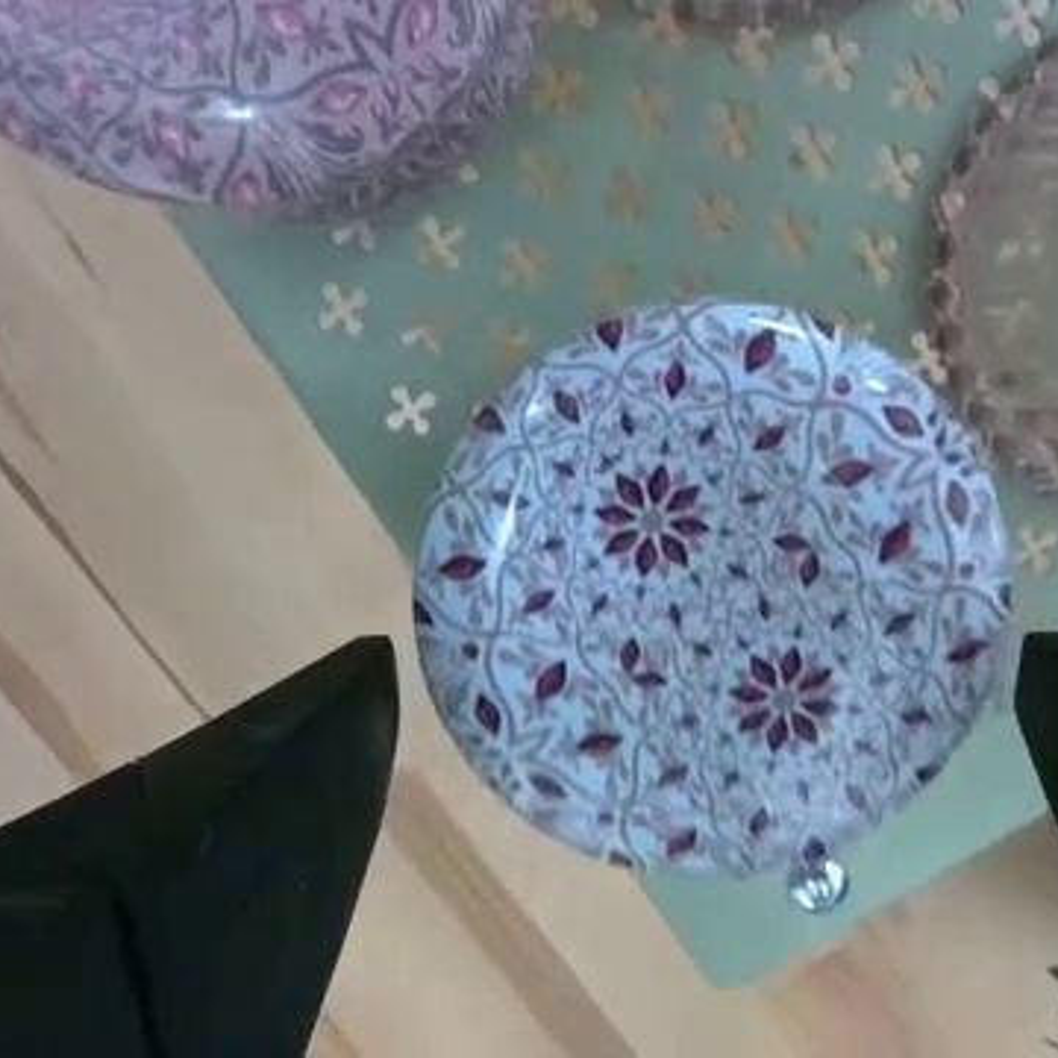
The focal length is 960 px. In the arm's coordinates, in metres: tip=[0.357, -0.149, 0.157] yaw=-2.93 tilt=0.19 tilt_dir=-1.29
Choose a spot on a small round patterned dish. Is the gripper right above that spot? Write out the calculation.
Small round patterned dish: at (715, 571)
Spot straight below the gripper: (733, 686)
Error right in the picture ~ -0.003 m
Error up in the picture ~ 0.016 m
Picture right, in the arm's axes = (cos(yaw), sin(yaw)) = (cos(-2.93), sin(-2.93)) = (-0.978, -0.210)
Picture up, in the arm's axes = (-sin(yaw), cos(yaw)) = (0.210, -0.978)
Move = error right * picture right + error up * picture up = -0.003 * (-0.978, -0.210) + 0.016 * (0.210, -0.978) = (0.006, -0.015) m
Goal = tip + move = (0.357, -0.149) + (0.006, -0.015) = (0.363, -0.164) m
Length of the move = sqrt(0.006**2 + (-0.015)**2) = 0.016 m
Lined up (within 0.02 m)? 0.016 < 0.02, so yes
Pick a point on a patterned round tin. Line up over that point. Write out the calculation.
Patterned round tin: at (277, 107)
Spot straight below the gripper: (733, 686)
Error right in the picture ~ -0.042 m
Error up in the picture ~ 0.058 m
Picture right, in the arm's axes = (cos(yaw), sin(yaw)) = (cos(-2.93), sin(-2.93)) = (-0.978, -0.210)
Picture up, in the arm's axes = (-sin(yaw), cos(yaw)) = (0.210, -0.978)
Move = error right * picture right + error up * picture up = -0.042 * (-0.978, -0.210) + 0.058 * (0.210, -0.978) = (0.053, -0.048) m
Goal = tip + move = (0.357, -0.149) + (0.053, -0.048) = (0.410, -0.197) m
Length of the move = sqrt(0.053**2 + (-0.048)**2) = 0.072 m
Lined up already (within 0.02 m)? 0.072 >= 0.02, so no
